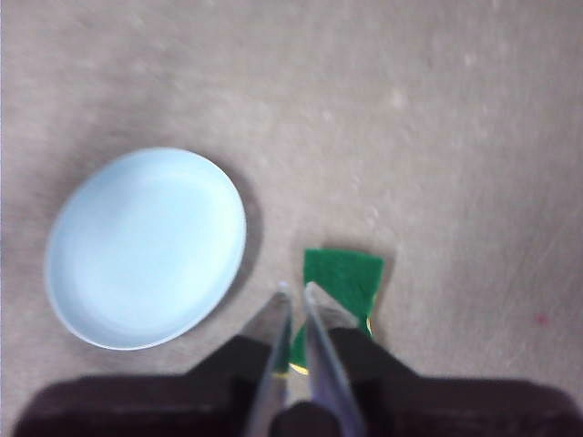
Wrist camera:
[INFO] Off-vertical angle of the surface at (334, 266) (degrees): 81
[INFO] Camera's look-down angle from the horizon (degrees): 65
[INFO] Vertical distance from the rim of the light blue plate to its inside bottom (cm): 1.9
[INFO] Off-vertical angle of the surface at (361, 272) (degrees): 69
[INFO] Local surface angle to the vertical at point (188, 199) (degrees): 88
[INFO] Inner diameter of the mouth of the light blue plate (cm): 19.4
